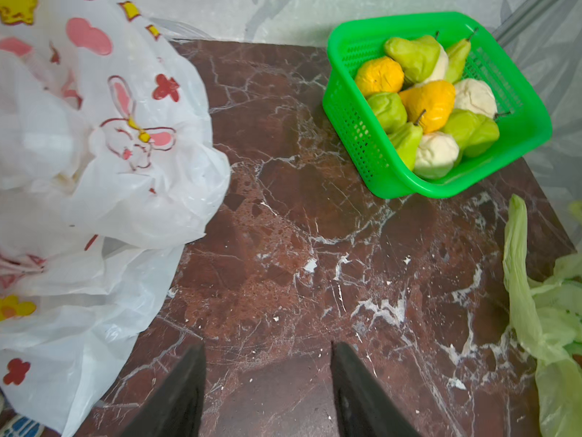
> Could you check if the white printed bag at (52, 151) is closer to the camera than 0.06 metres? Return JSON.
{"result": false}
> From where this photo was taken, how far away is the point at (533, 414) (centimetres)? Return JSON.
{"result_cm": 37.5}
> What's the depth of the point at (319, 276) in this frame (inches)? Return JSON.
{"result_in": 12.9}
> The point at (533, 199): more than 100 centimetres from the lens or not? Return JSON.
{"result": false}
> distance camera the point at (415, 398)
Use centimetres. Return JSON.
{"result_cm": 32.2}
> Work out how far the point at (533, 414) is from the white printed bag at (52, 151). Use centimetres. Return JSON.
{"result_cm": 61.1}
